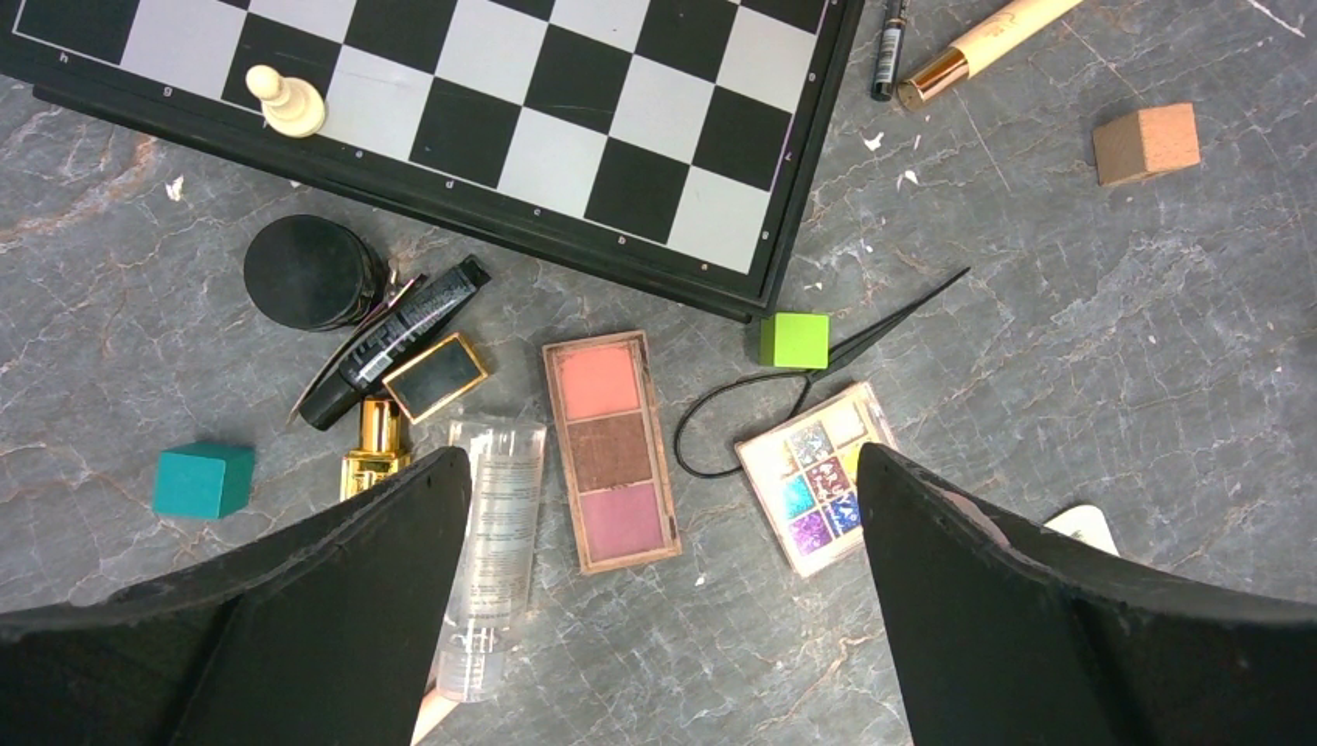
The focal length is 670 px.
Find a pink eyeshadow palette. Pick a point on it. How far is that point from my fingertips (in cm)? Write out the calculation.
Where the fingertips would meet: at (660, 459), depth ≈ 14.9 cm
Pink eyeshadow palette: at (601, 387), depth ≈ 30.6 cm
Ahead = object depth - fingertip depth = 30.6 - 14.9 = 15.7 cm
Right of the fingertips ≈ -2.9 cm
Down from the fingertips ≈ -1.3 cm
Distance = √(ahead² + right² + down²) = √(15.7² + (-2.9)² + (-1.3)²) = 16.0 cm
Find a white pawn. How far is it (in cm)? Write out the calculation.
Position in the image: (289, 97)
Opposite edges: (249, 89), (324, 119)
Span in pixels = √((324 - 249)² + (119 - 89)²) = 81 px
True span ≈ 2.7 cm
Distance = focal length · true span / span in pixels = 670 · 2.7 / 81 = 22.3 cm
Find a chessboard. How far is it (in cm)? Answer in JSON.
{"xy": [592, 131], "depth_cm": 27.0}
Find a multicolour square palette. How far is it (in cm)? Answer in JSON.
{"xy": [802, 459], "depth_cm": 31.9}
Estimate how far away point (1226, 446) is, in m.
0.359
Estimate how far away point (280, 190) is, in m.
0.290
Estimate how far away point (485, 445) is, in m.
0.269
